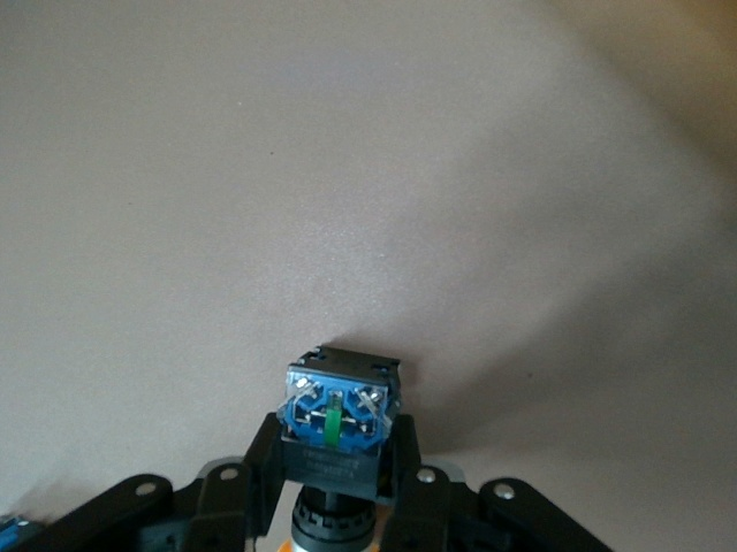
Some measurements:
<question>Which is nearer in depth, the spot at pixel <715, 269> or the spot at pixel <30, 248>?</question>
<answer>spot at pixel <715, 269></answer>
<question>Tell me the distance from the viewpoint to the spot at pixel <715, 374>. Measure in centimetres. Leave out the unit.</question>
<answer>13.5</answer>
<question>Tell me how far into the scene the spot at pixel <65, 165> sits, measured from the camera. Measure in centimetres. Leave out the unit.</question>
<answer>19.7</answer>
